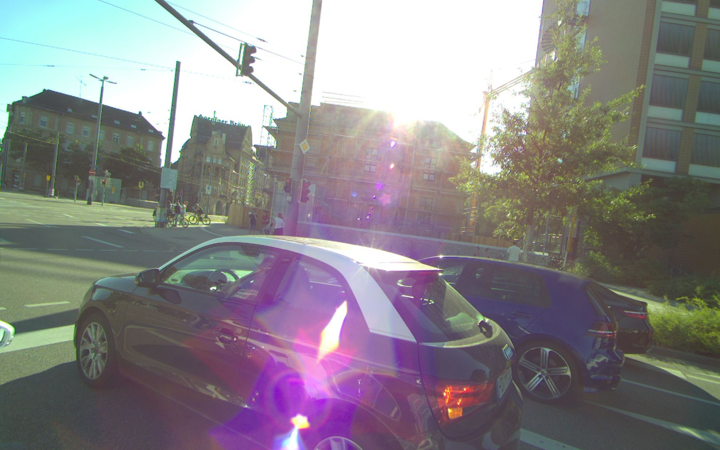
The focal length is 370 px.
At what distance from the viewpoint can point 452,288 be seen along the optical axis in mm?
2597

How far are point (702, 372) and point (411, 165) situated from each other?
1299 inches

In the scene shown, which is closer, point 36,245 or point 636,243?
point 36,245

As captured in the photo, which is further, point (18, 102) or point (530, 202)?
point (18, 102)

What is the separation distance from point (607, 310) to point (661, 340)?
543 cm

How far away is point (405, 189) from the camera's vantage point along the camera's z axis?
37.8 metres

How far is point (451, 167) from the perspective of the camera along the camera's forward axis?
38111 millimetres

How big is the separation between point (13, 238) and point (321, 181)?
92.2 feet

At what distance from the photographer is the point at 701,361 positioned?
7192mm

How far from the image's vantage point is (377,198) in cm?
3702

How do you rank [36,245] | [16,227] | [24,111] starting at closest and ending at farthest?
[36,245] < [16,227] < [24,111]

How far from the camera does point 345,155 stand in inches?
1471

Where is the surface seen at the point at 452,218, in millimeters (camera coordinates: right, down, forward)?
(9331, -1614, 38159)

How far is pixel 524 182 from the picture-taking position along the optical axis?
29.2ft

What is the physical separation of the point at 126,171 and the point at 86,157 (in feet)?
24.1

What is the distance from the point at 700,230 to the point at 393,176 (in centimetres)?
2373

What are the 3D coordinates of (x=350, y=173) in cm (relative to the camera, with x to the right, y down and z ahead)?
(-108, -580, 3629)

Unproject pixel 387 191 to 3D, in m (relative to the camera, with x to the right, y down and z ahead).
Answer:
(2.60, -4.22, 37.43)

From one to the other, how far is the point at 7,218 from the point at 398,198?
2933 cm

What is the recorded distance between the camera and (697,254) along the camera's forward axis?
2432 centimetres

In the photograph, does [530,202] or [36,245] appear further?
[36,245]

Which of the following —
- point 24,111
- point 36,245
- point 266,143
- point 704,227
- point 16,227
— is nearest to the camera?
point 36,245

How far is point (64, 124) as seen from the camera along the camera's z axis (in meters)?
73.1
